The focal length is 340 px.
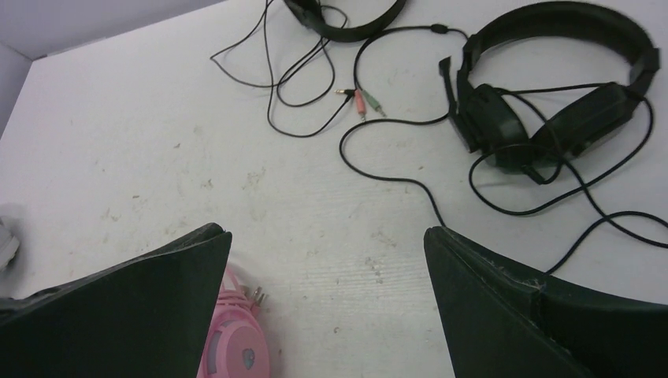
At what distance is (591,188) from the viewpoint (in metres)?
0.30

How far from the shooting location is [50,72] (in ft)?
2.29

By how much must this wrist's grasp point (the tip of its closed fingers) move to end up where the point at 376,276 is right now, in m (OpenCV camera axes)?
(0.047, 0.068, 0.186)

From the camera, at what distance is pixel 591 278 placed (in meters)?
0.28

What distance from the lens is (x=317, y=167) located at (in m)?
0.40

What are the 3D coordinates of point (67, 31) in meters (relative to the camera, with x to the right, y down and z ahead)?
(-0.530, -0.314, 0.677)

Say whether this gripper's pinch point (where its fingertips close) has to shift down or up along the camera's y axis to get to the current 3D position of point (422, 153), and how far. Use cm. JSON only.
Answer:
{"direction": "up", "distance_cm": 5.6}

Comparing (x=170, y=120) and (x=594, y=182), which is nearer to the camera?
(x=594, y=182)

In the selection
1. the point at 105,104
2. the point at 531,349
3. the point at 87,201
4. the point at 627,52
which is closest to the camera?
the point at 531,349

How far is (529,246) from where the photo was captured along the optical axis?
300 mm

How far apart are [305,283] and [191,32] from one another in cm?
48.4

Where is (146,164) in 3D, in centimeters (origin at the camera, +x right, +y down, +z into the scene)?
(-27.2, -3.5, 50.1)

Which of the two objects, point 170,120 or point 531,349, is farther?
point 170,120

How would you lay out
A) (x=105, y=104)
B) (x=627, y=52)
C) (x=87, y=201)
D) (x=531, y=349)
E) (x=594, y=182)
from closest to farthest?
(x=531, y=349) → (x=594, y=182) → (x=627, y=52) → (x=87, y=201) → (x=105, y=104)

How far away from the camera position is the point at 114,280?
0.265ft

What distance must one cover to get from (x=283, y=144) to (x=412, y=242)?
201 mm

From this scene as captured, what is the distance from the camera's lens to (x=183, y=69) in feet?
1.82

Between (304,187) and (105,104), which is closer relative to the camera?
(304,187)

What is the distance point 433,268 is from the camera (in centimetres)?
13.8

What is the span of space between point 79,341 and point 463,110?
1.053ft

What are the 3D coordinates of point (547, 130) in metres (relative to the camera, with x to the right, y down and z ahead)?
(0.169, -0.046, 0.266)

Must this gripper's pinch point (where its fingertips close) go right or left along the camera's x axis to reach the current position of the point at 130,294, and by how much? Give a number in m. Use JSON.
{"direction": "left", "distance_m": 0.043}

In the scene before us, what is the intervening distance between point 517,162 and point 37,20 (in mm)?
869

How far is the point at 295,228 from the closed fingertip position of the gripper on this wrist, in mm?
239

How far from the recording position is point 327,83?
44.5cm

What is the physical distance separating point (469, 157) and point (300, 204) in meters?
0.19

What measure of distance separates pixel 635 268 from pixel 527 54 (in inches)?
9.15
